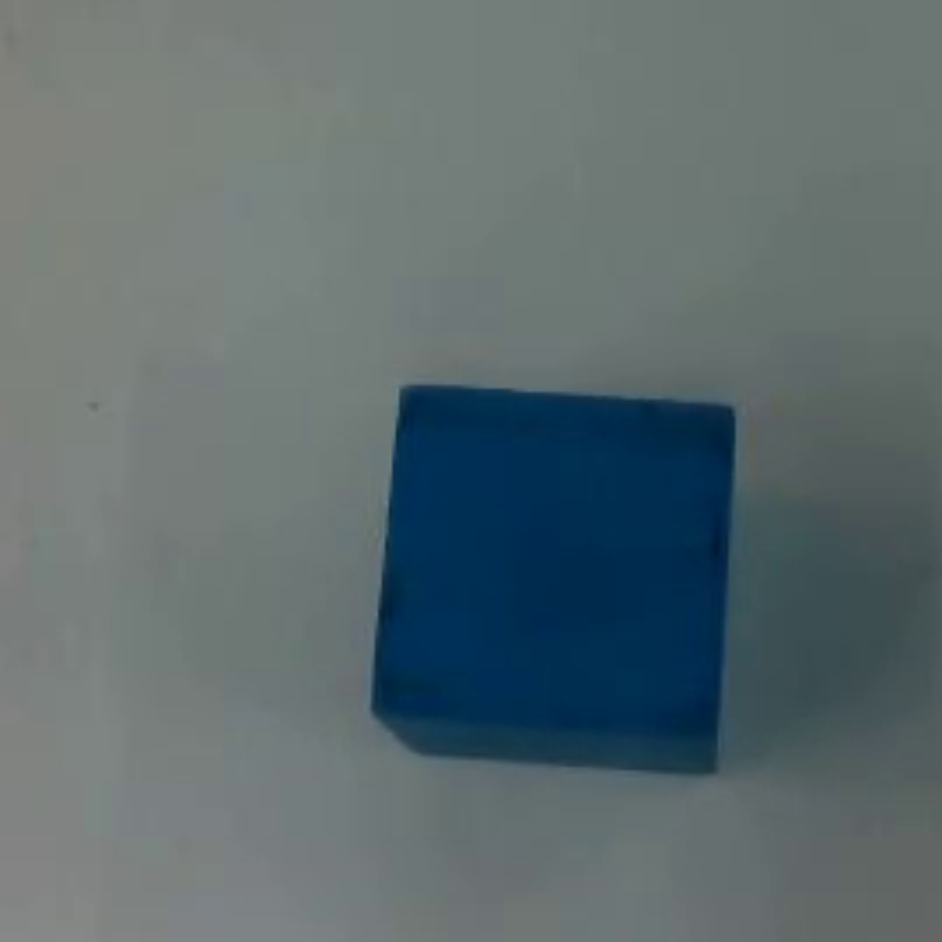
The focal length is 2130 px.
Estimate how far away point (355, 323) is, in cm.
37.0
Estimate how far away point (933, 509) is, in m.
0.36
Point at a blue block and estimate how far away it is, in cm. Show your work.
Position in the image: (551, 625)
Edge pixels: (388, 567), (727, 590)
Apparent size = sqrt((727 - 388)**2 + (590 - 567)**2) = 340 px
Real size ~ 4.9 cm
Distance from the camera = focal length * real size / apparent size = 2130 * 4.9 / 340 = 30.7 cm
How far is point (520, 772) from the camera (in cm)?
35.2
